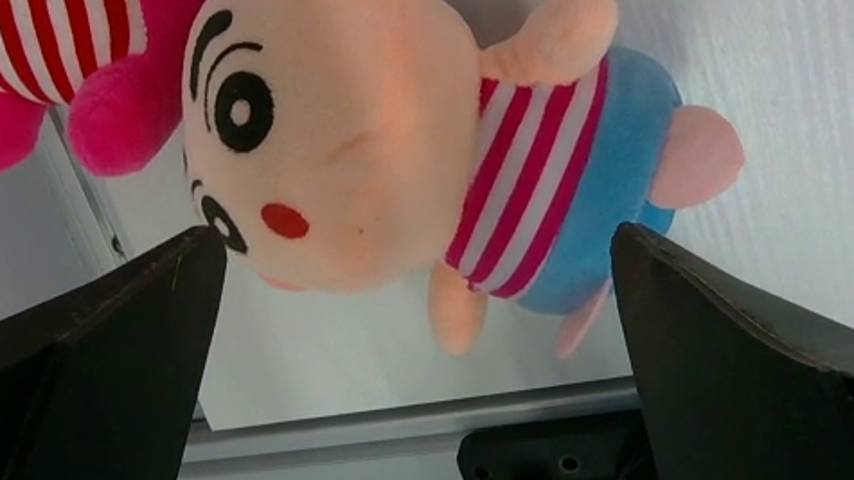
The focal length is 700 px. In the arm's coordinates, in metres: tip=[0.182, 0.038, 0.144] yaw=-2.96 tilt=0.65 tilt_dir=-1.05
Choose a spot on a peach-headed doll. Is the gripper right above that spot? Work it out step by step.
Peach-headed doll: pixel (367, 150)
Going straight down, the gripper lands at: (467, 167)
Error right in the image ~ -0.024 m
Error up in the image ~ 0.009 m
Image right, in the arm's axes = (cos(yaw), sin(yaw)) = (cos(-2.96), sin(-2.96)) = (-0.984, -0.181)
Image up, in the arm's axes = (-sin(yaw), cos(yaw)) = (0.181, -0.984)
Move = error right * image right + error up * image up = -0.024 * (-0.984, -0.181) + 0.009 * (0.181, -0.984) = (0.025, -0.005) m
Target = tip + move = (0.182, 0.038) + (0.025, -0.005) = (0.207, 0.033) m
Distance to move = sqrt(0.025**2 + (-0.005)**2) = 0.025 m
Lined up (within 0.02 m)? 0.025 >= 0.02, so no
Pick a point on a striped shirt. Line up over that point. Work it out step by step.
Striped shirt: pixel (31, 20)
Going straight down, the gripper lands at: (467, 167)
Error right in the image ~ -0.156 m
Error up in the image ~ 0.041 m
Image right, in the arm's axes = (cos(yaw), sin(yaw)) = (cos(-2.96), sin(-2.96)) = (-0.984, -0.181)
Image up, in the arm's axes = (-sin(yaw), cos(yaw)) = (0.181, -0.984)
Move = error right * image right + error up * image up = -0.156 * (-0.984, -0.181) + 0.041 * (0.181, -0.984) = (0.161, -0.012) m
Target = tip + move = (0.182, 0.038) + (0.161, -0.012) = (0.343, 0.026) m
Distance to move = sqrt(0.161**2 + (-0.012)**2) = 0.161 m
Already lined up (within 0.02 m)? 0.161 >= 0.02, so no
